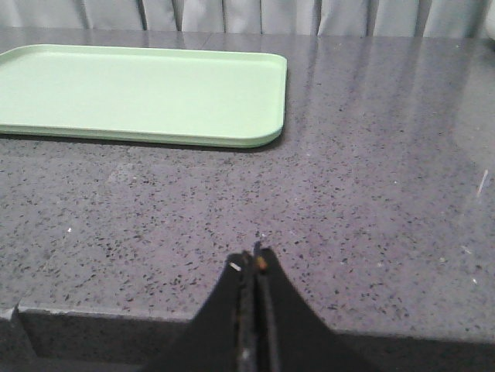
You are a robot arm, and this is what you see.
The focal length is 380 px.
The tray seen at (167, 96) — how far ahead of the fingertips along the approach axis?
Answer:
around 31.6 centimetres
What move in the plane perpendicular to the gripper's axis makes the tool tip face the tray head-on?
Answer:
8.9 centimetres left, 0.8 centimetres up
